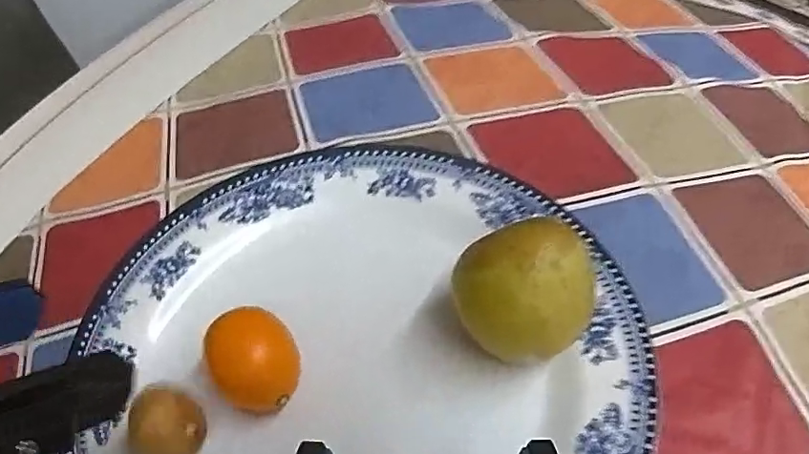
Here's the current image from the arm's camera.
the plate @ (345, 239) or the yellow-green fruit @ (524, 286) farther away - the plate
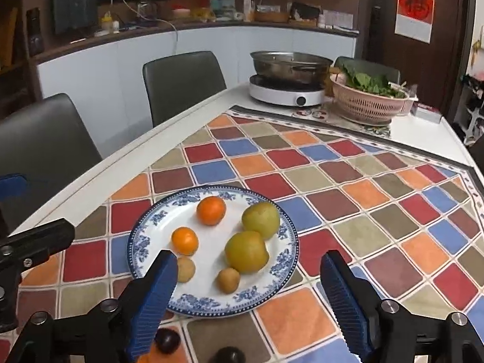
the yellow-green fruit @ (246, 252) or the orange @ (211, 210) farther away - the orange
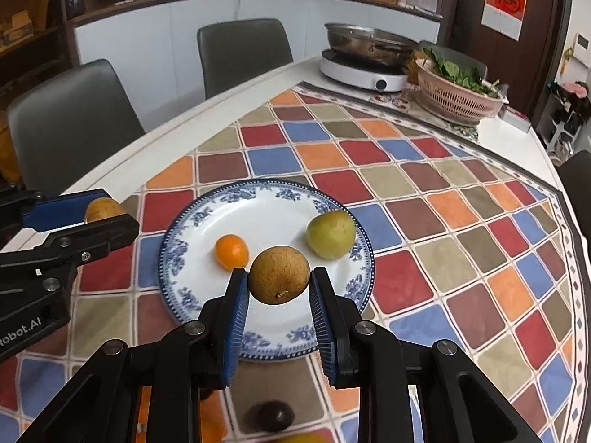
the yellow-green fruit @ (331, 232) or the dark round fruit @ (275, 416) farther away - the yellow-green fruit
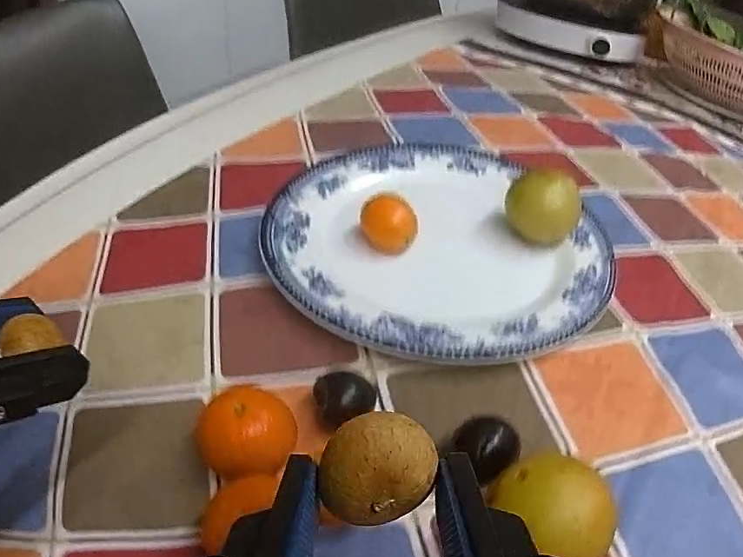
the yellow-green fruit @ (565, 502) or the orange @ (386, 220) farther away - the orange
